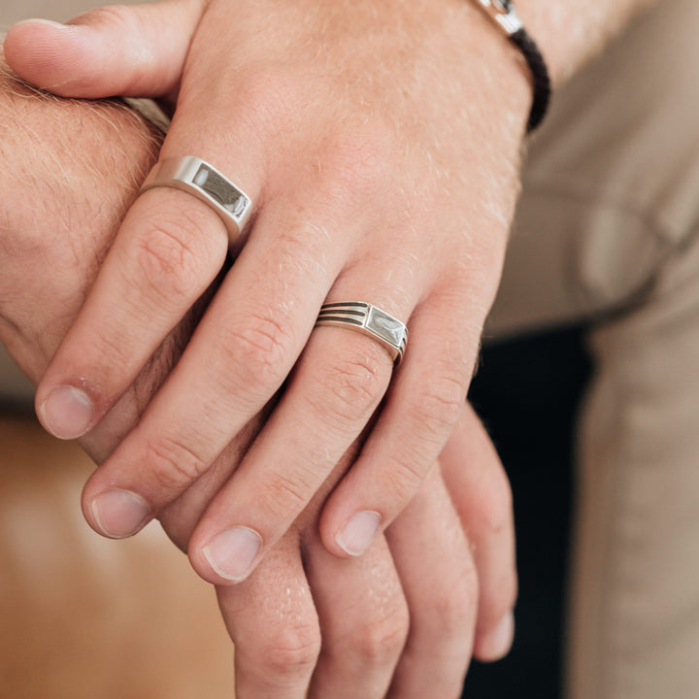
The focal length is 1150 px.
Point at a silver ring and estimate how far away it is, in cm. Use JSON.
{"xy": [204, 189], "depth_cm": 23.4}
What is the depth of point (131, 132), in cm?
25.5
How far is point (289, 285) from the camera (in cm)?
23.7
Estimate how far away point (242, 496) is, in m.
0.237
